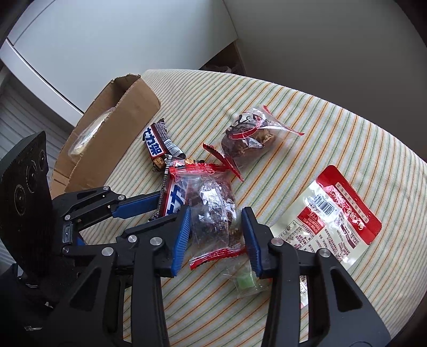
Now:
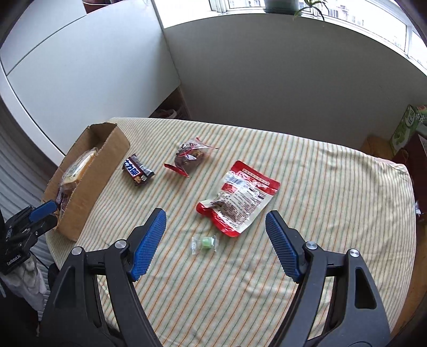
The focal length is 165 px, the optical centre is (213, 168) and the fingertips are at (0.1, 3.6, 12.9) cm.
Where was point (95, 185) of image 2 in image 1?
[106, 159]
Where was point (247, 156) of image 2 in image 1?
[343, 160]
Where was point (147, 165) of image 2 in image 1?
[177, 141]
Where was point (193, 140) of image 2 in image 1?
[260, 111]
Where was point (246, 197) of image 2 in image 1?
[334, 242]
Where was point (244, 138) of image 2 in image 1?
[339, 124]
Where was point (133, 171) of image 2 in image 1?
[154, 147]
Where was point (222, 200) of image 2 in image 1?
[295, 244]
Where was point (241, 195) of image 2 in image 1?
[328, 238]
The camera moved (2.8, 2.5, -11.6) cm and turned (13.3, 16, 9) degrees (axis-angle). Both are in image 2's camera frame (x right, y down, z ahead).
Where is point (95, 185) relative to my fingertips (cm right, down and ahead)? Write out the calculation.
In image 1: (106, 159)
Lens distortion: too large to triangulate
Depth by eye ≈ 26.3 cm
Right of the camera ≈ -23.3 cm
Down from the camera ≈ 3.3 cm
Offset = (right, down, depth) - fingertips = (-23.3, 3.3, 26.3) - (0.1, 3.6, 12.9) = (-23.4, -0.3, 13.4) cm
Between the fingers? no
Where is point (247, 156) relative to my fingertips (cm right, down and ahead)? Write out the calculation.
In image 1: (343, 160)
Lens distortion: too large to triangulate
Depth by eye ≈ 25.7 cm
Right of the camera = (x - centre x) × depth / focal length = (247 - 213) × 25.7 / 165 = 5.3 cm
Down from the camera = (y - centre y) × depth / focal length = (156 - 168) × 25.7 / 165 = -1.9 cm
Offset = (right, down, depth) - fingertips = (5.3, -1.9, 25.7) - (0.1, 3.6, 12.9) = (5.2, -5.5, 12.8) cm
Between the fingers? no
